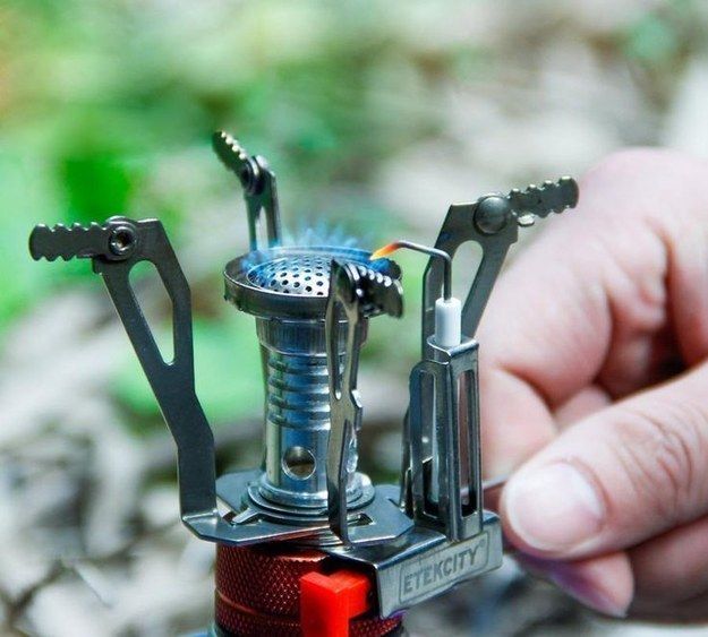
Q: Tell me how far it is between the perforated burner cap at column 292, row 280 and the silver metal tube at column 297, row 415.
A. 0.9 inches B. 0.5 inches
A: A. 0.9 inches
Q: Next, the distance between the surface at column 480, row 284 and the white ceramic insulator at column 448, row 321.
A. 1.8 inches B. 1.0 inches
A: B. 1.0 inches
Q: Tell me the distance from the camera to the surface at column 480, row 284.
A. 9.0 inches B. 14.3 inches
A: B. 14.3 inches
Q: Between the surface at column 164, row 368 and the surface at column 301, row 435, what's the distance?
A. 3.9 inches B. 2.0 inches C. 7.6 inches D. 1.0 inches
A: D. 1.0 inches
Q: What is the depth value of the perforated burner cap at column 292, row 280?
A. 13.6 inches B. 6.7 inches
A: A. 13.6 inches
